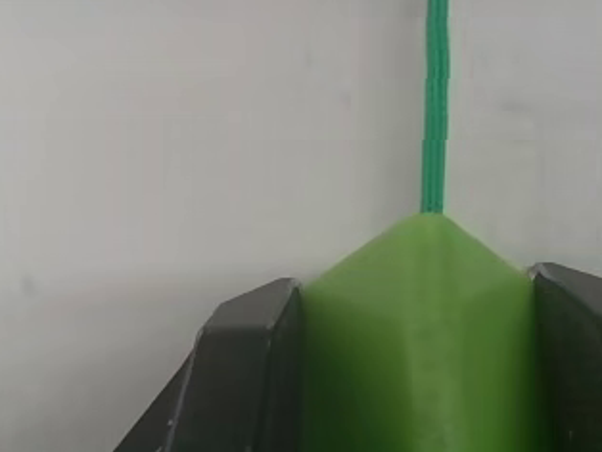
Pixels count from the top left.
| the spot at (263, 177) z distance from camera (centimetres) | 10.7 |
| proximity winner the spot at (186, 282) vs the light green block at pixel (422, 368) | light green block at pixel (422, 368) |
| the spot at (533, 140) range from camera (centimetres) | 10.5 |
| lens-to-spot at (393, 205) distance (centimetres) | 10.3 |
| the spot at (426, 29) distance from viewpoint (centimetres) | 10.5 |
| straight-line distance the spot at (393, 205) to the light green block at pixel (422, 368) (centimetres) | 2.8 |
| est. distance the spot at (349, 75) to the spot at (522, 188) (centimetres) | 2.9 |
